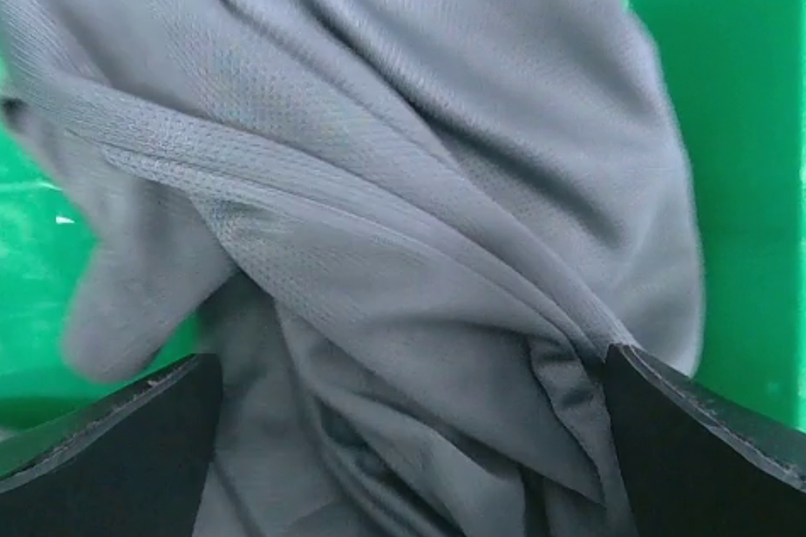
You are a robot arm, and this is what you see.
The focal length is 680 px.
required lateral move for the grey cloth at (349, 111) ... left
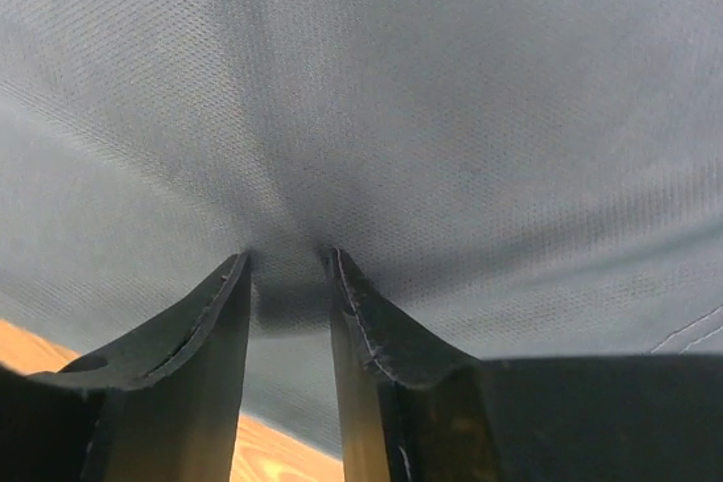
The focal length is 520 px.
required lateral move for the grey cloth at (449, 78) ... right
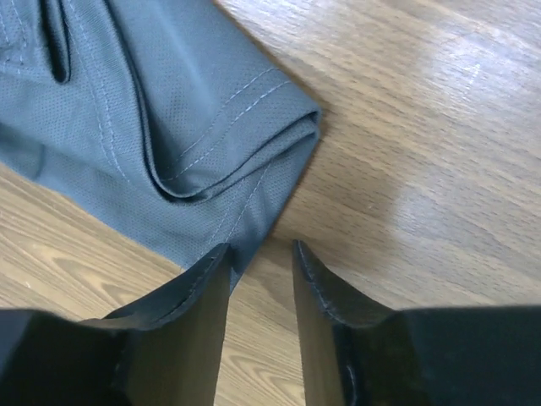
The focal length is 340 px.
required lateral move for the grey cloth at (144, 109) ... left
